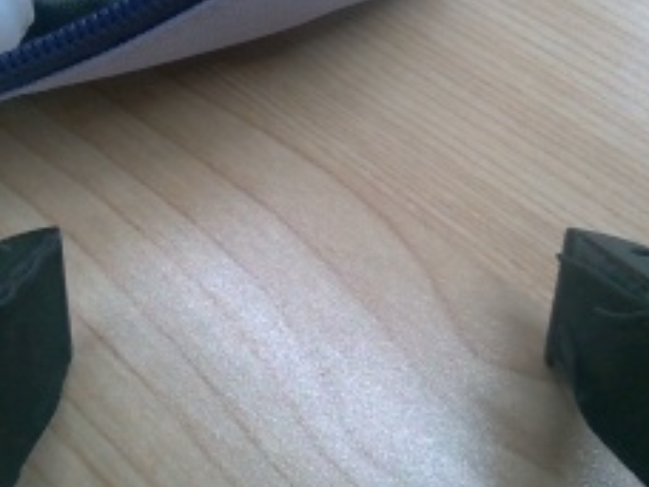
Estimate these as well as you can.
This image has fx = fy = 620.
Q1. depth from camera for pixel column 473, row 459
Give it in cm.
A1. Relative to the camera, pixel column 473, row 459 sits at a depth of 9.8 cm.

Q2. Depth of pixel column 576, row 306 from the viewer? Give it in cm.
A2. Relative to the camera, pixel column 576, row 306 sits at a depth of 8.8 cm.

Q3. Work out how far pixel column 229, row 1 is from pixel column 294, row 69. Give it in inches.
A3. The 3D distance between pixel column 229, row 1 and pixel column 294, row 69 comes to 1.3 in.

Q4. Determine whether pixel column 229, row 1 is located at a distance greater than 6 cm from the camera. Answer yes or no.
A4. Yes

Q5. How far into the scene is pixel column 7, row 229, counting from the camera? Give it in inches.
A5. The estimated depth of pixel column 7, row 229 from the camera is 4.2 in.

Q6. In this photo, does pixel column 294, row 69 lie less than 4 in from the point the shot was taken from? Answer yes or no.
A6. No

